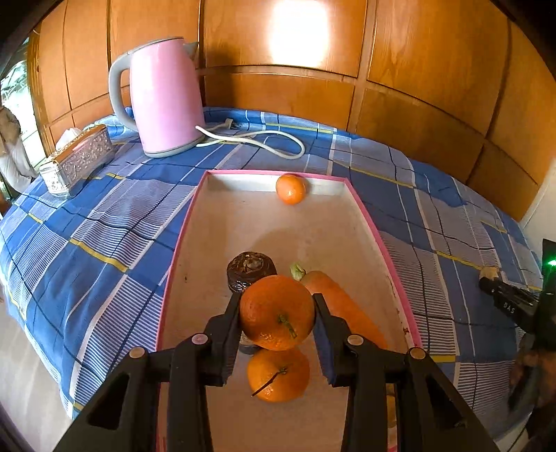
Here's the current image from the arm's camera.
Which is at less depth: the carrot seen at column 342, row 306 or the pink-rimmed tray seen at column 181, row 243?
The carrot
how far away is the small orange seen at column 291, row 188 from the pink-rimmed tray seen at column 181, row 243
Around 140mm
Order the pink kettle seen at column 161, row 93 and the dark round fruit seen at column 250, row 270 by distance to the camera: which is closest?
The dark round fruit
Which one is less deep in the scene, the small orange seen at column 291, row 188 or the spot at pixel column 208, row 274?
The spot at pixel column 208, row 274
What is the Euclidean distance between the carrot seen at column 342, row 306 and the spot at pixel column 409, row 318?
Around 62mm
